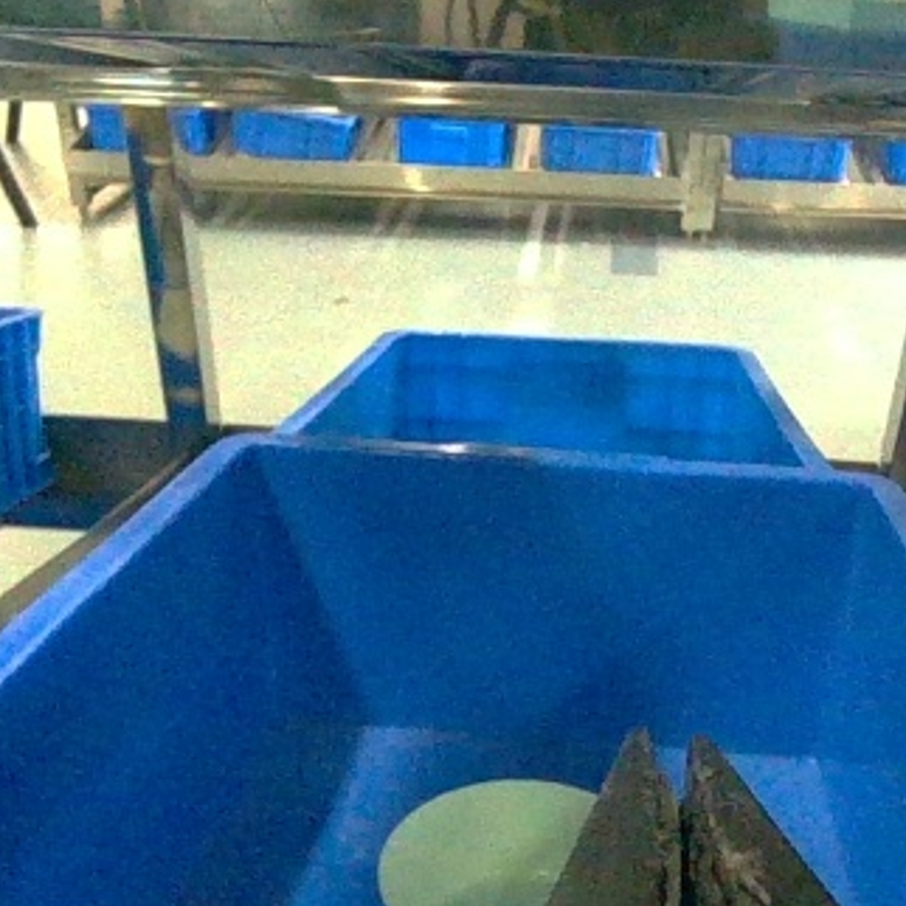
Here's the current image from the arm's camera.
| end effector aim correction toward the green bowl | Left: 5.4 cm, then down: 34.1 cm |
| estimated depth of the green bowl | 51.8 cm |
